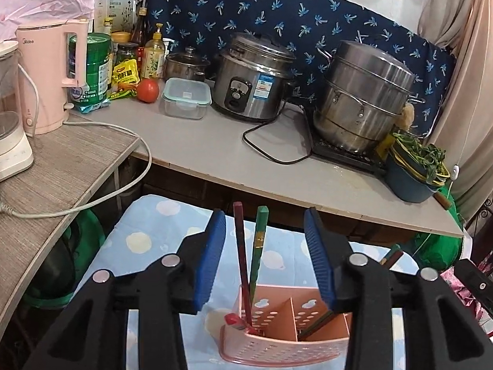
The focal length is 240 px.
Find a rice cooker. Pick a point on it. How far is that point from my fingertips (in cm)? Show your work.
Where the fingertips would meet: pixel (263, 213), depth ≈ 13.1 cm
Rice cooker: pixel (252, 79), depth ≈ 71.3 cm
Ahead = object depth − fingertip depth = 71.3 − 13.1 = 58.2 cm
Right of the fingertips ≈ -3.4 cm
Down from the fingertips ≈ -24.8 cm
Total distance = √(ahead² + right² + down²) = √(58.2² + (-3.4)² + (-24.8)²) = 63.4 cm
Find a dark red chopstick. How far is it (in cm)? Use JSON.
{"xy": [241, 249], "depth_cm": 19.7}
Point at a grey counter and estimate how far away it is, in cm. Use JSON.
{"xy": [224, 150], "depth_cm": 61.8}
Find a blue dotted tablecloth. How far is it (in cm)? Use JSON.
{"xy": [153, 241], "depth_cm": 37.2}
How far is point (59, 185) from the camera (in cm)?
30.2
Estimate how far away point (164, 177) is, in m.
0.637
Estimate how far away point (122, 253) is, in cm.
32.7
